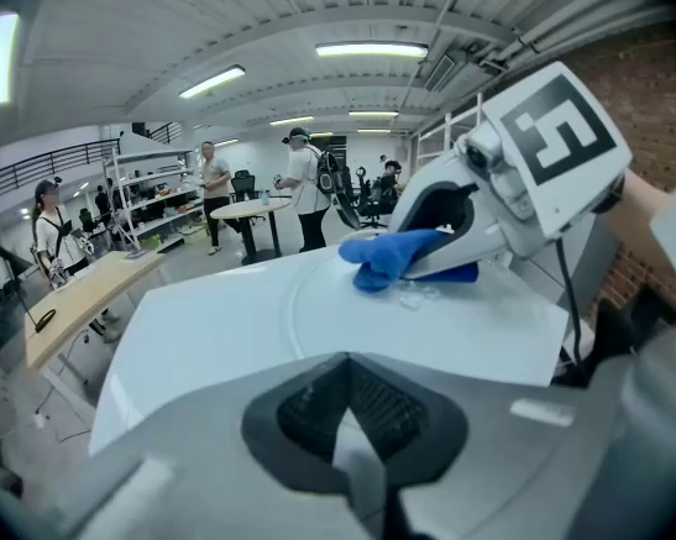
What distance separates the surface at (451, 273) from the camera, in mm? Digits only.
160
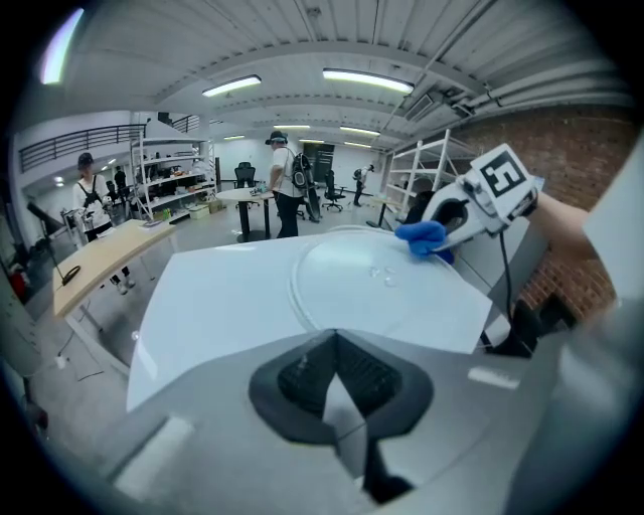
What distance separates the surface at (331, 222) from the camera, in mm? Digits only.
3406
